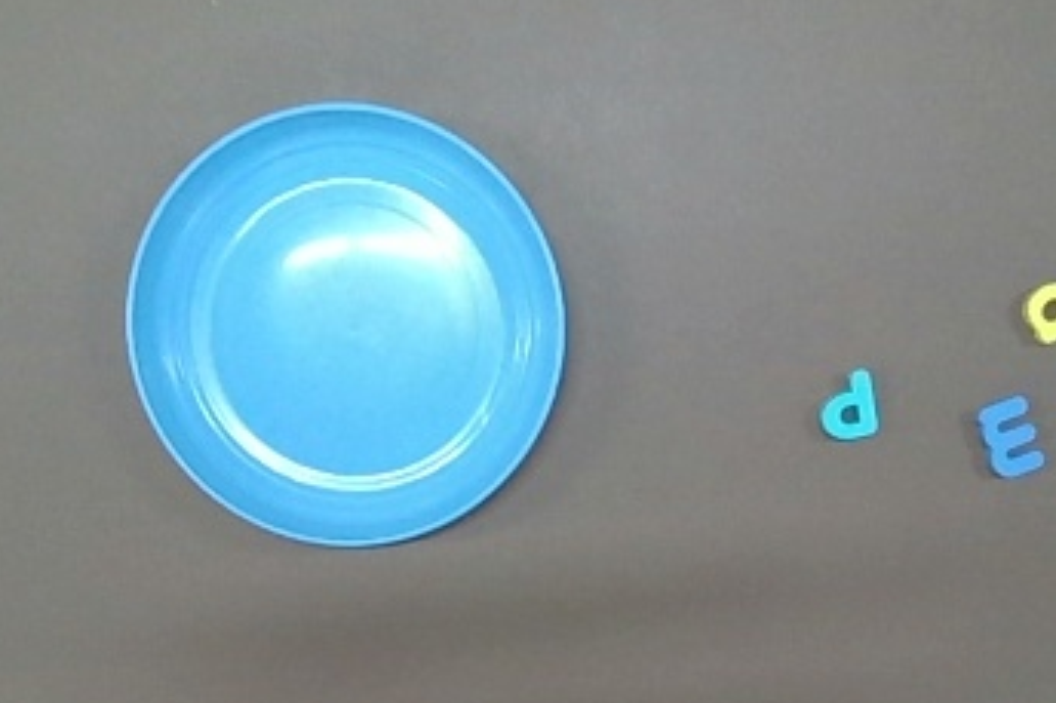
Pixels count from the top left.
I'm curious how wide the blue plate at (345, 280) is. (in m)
Approximately 0.198 metres.
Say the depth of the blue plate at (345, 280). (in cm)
Approximately 55.2 centimetres.
